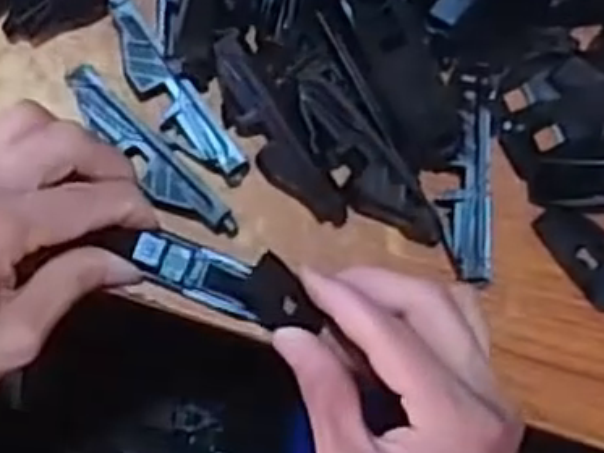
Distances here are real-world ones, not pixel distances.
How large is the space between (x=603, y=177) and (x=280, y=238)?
0.393 ft

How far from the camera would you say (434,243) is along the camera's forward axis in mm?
395

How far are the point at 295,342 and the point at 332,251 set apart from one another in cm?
4.5

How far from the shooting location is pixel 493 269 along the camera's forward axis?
0.41 m

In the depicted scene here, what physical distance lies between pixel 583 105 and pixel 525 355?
98mm

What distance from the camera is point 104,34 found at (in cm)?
38.8

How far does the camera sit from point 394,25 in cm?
37.3

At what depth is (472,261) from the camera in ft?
1.29

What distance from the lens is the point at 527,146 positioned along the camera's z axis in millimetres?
414

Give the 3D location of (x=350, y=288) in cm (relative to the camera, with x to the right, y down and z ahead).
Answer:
(1.6, 2.1, 36.5)

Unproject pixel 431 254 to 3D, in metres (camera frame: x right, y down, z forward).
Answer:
(0.048, 0.010, 0.403)

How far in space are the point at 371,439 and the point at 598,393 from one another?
0.11m

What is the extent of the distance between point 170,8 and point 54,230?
0.303 ft

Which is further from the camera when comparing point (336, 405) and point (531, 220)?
point (531, 220)

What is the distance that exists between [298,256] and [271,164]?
3.7cm

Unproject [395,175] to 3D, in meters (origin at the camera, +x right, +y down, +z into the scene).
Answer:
(0.033, -0.019, 0.385)

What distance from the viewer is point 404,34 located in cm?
37.4

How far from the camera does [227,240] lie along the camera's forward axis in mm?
385

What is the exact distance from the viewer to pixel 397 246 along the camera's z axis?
0.40 metres
